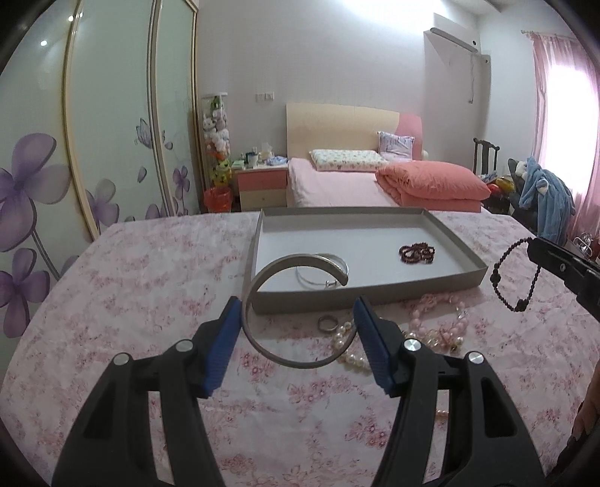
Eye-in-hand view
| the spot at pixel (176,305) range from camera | 248 millimetres |
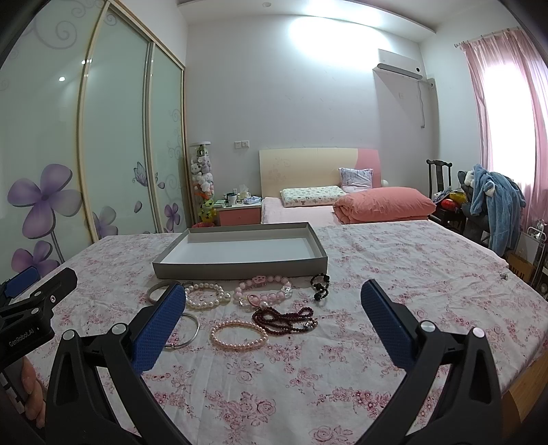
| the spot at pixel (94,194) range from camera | 885 millimetres |
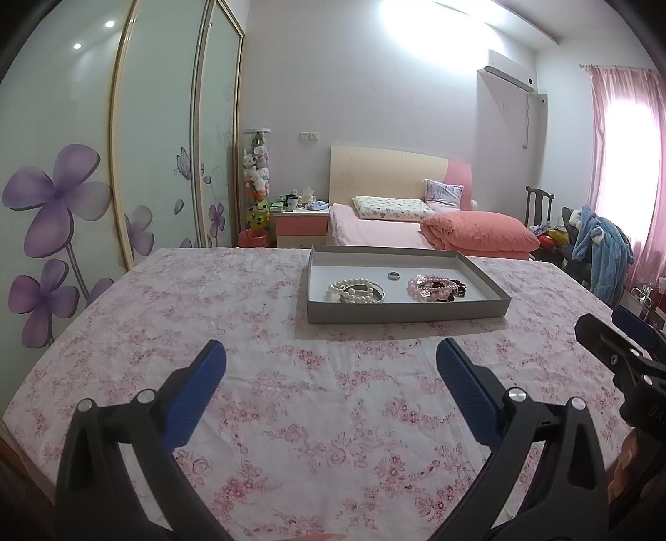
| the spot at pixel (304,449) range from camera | 177 millimetres |
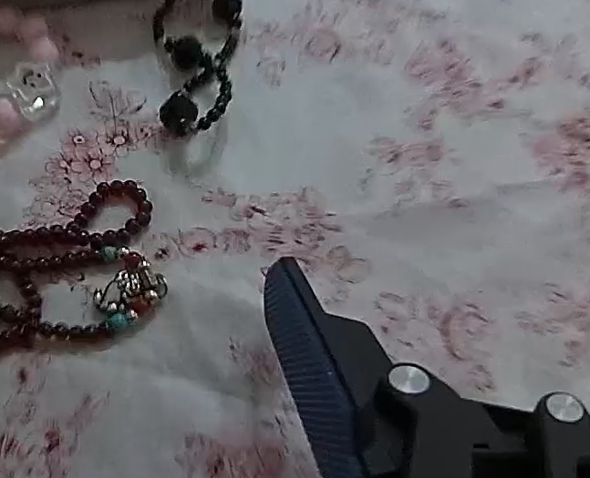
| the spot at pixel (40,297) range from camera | 131 millimetres |
